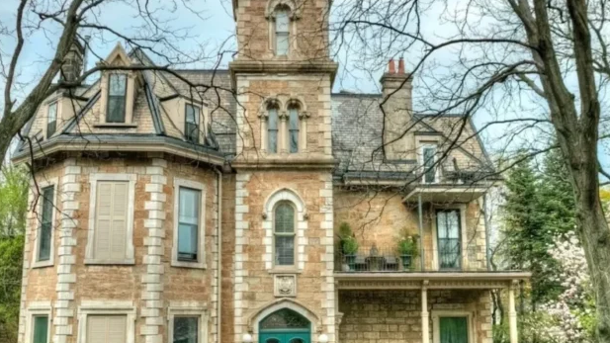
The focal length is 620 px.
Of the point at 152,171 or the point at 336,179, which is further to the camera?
the point at 336,179

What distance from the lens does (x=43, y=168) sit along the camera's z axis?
17.4 metres

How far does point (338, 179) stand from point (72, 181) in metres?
8.40

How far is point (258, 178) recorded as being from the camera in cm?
1849

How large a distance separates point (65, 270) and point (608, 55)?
43.2 ft

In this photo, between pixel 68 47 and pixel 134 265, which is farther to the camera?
pixel 134 265

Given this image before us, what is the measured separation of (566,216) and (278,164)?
57.2ft

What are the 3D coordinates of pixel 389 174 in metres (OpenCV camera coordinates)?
(2.74, 0.10, 20.55)

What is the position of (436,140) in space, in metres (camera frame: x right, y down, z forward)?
(4.35, -1.01, 20.91)

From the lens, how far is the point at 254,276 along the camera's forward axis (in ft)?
58.7

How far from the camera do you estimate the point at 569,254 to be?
2740cm

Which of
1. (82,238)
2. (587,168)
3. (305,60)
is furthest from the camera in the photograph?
(305,60)

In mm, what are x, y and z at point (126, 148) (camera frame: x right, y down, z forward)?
(-4726, -601, 16291)

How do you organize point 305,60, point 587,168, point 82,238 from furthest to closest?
point 305,60
point 82,238
point 587,168

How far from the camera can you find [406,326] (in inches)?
780

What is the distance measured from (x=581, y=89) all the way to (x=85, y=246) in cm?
1267

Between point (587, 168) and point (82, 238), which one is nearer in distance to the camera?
point (587, 168)

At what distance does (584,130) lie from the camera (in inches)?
305

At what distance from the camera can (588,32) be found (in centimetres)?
774

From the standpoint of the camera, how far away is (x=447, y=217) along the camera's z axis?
68.5 feet

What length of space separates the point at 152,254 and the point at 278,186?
14.1 ft

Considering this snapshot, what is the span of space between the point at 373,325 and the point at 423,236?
3.31 m

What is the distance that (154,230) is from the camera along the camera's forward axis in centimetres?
1637
